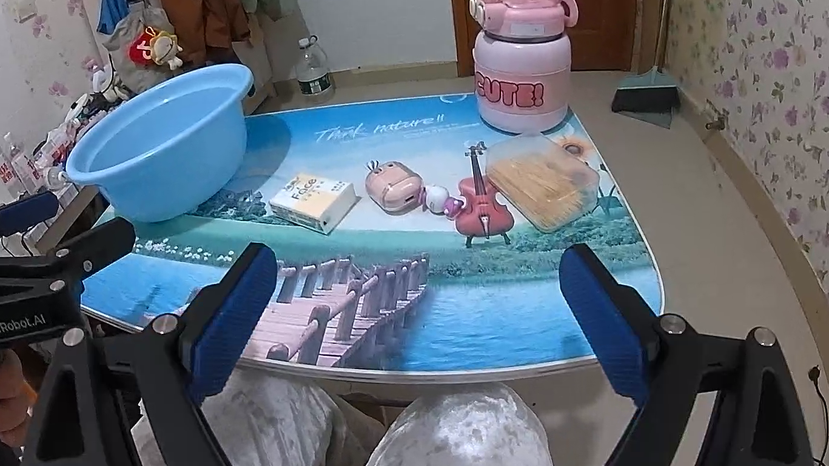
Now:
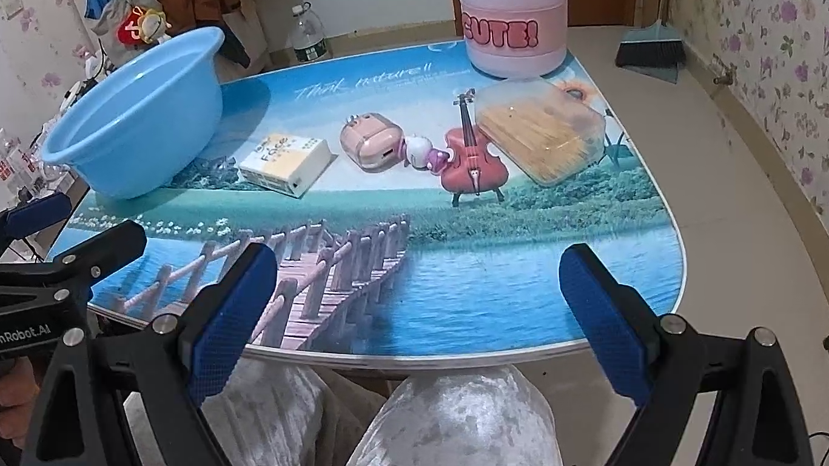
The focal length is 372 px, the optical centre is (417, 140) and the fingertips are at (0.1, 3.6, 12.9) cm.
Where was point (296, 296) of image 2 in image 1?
[329, 321]
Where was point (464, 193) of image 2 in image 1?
[475, 236]
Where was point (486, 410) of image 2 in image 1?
[489, 425]
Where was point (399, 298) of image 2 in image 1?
[422, 324]
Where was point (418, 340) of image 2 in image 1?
[438, 358]
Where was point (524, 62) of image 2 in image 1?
[530, 120]
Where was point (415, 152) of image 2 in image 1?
[435, 200]
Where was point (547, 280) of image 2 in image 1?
[547, 309]
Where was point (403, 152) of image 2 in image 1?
[423, 199]
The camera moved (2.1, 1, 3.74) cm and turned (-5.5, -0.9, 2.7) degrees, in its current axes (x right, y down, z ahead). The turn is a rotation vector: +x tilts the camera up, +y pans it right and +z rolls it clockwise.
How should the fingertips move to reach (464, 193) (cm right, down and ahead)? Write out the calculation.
Match in image 1: (475, 236)
Lens distortion: too large to triangulate
Depth by eye ≈ 24.5 cm
Right of the camera = (x - centre x) × depth / focal length = (464 - 417) × 24.5 / 372 = 3.1 cm
Down from the camera = (y - centre y) × depth / focal length = (193 - 140) × 24.5 / 372 = 3.5 cm
Offset = (right, down, depth) - fingertips = (3.1, 3.5, 24.5) - (0.1, 3.6, 12.9) = (3.0, -0.1, 11.6) cm
Between the fingers? no
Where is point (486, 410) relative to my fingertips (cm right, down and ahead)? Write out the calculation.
Match in image 1: (489, 425)
Lens distortion: too large to triangulate
Depth by eye ≈ 18.1 cm
Right of the camera ≈ 4.2 cm
Down from the camera ≈ 16.5 cm
Offset = (right, down, depth) - fingertips = (4.2, 16.5, 18.1) - (0.1, 3.6, 12.9) = (4.1, 12.9, 5.2) cm
Between the fingers? no
